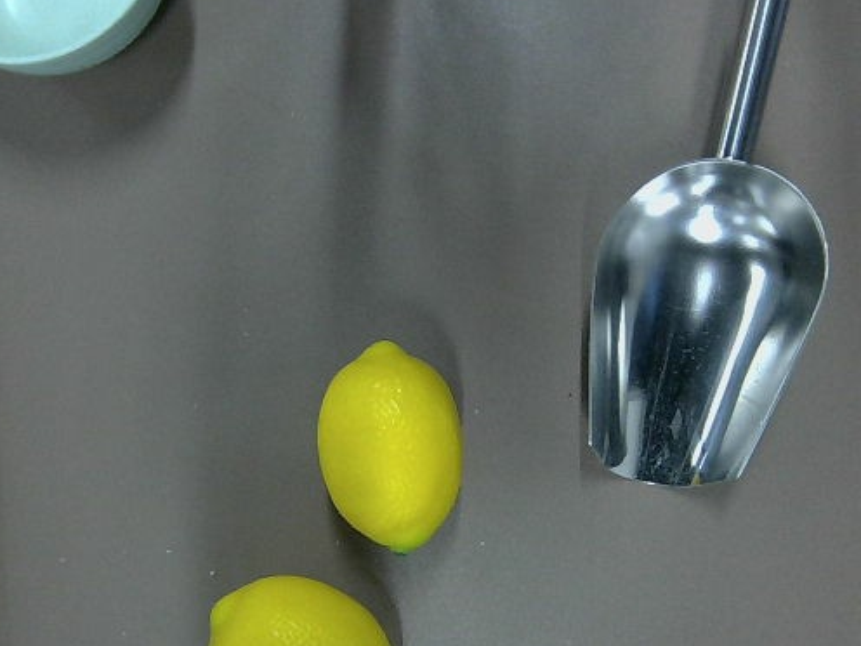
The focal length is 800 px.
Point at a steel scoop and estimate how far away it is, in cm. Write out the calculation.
Pixel: (714, 256)
Edge pixels: (641, 187), (825, 266)
Apparent size = √((825 - 641)² + (266 - 187)²) = 200 px
Actual size ≈ 8.4 cm
Depth = focal length × actual size / apparent size = 800 × 8.4 / 200 = 33.6 cm
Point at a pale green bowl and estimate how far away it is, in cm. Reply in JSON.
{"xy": [39, 16], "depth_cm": 41.3}
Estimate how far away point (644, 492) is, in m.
0.384
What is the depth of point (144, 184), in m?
0.411
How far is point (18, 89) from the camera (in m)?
0.418
